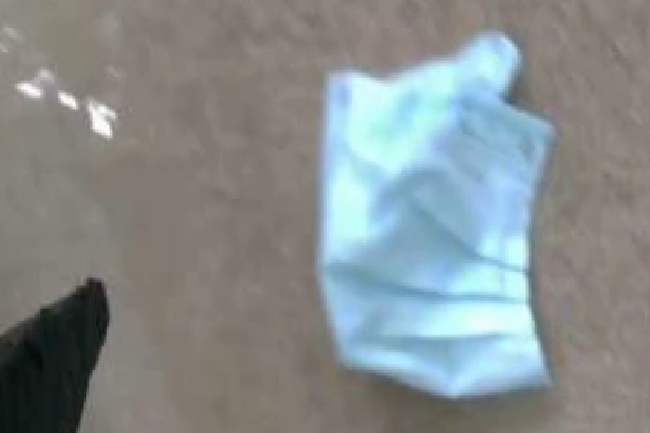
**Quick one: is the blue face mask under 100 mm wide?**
Yes.

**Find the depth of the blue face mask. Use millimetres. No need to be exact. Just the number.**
269

